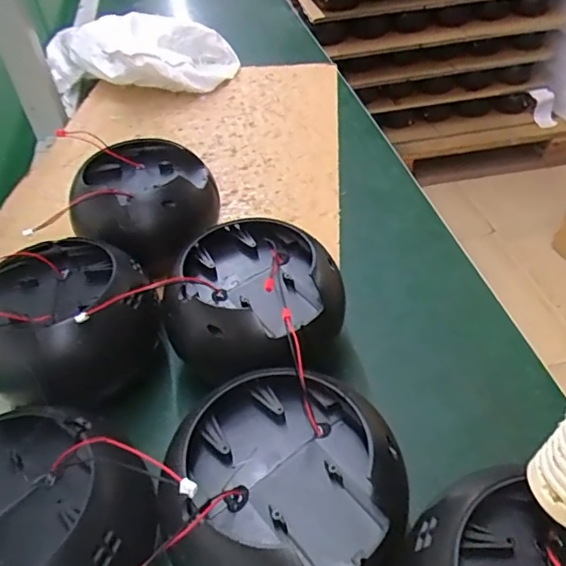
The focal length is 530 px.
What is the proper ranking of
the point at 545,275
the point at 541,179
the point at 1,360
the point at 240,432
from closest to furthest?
1. the point at 240,432
2. the point at 1,360
3. the point at 545,275
4. the point at 541,179

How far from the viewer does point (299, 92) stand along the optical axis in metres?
0.76

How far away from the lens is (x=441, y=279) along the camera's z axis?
474mm

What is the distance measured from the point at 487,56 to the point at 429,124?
265 mm

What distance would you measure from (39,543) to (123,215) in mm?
260

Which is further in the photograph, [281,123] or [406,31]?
[406,31]

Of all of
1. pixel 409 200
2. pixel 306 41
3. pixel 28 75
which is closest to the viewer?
pixel 409 200

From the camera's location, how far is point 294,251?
0.40 meters

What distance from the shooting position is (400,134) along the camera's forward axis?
70.45 inches

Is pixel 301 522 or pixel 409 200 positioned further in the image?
pixel 409 200

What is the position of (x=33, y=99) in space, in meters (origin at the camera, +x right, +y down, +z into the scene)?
(-0.317, -0.234, 0.679)

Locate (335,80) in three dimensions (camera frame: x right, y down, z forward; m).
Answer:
(0.076, -0.296, 0.777)

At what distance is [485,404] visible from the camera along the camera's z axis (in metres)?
0.38

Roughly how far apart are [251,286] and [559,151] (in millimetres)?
1755

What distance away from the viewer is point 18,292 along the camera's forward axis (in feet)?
1.27

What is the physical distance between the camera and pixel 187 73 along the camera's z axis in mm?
745

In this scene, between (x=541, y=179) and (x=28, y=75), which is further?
(x=541, y=179)

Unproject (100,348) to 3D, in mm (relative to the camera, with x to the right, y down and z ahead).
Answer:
(-126, 45, 367)

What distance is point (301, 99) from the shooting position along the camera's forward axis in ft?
2.43

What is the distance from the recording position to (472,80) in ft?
5.73

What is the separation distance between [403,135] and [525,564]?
1695 mm

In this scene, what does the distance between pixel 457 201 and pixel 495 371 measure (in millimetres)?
1480

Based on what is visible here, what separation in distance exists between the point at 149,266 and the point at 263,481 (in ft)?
0.82
